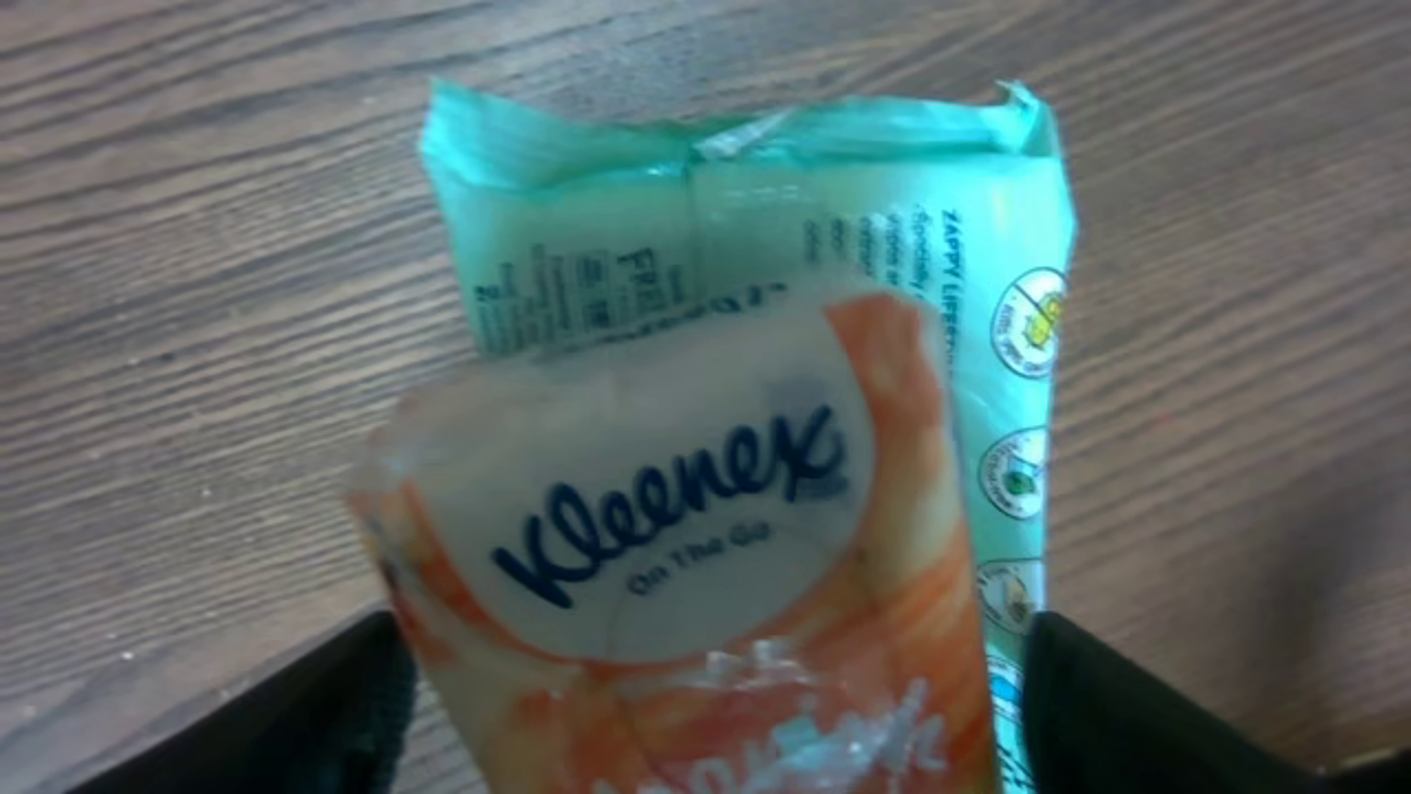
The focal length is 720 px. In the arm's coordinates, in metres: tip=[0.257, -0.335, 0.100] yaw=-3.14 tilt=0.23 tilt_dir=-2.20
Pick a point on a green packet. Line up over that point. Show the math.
Green packet: at (620, 221)
Going straight down, the gripper lands at: (700, 652)
Error right in the image ~ -0.009 m
Error up in the image ~ 0.056 m
Image right, in the arm's axes = (cos(yaw), sin(yaw)) = (cos(-3.14), sin(-3.14)) = (-1.000, -0.002)
Image up, in the arm's axes = (-sin(yaw), cos(yaw)) = (0.002, -1.000)
Move = error right * image right + error up * image up = -0.009 * (-1.000, -0.002) + 0.056 * (0.002, -1.000) = (0.009, -0.056) m
Goal = tip + move = (0.257, -0.335) + (0.009, -0.056) = (0.266, -0.391) m
Length of the move = sqrt(0.009**2 + (-0.056)**2) = 0.057 m
Already lined up (within 0.02 m)? 0.057 >= 0.02, so no
